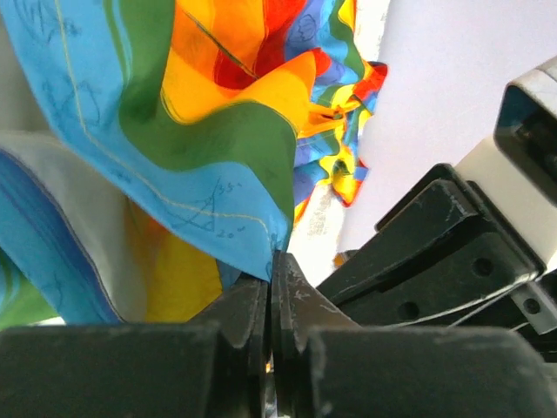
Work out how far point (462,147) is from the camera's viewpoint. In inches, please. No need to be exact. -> 30 inches or so.
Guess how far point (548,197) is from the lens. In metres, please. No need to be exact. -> I'd estimate 0.15 metres.
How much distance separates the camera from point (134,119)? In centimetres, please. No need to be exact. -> Its depth is about 16 centimetres.
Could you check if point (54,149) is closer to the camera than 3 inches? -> no
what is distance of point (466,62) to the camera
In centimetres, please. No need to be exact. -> Somewhere near 72 centimetres.
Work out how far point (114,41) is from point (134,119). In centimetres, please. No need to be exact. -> Roughly 3 centimetres in a straight line.
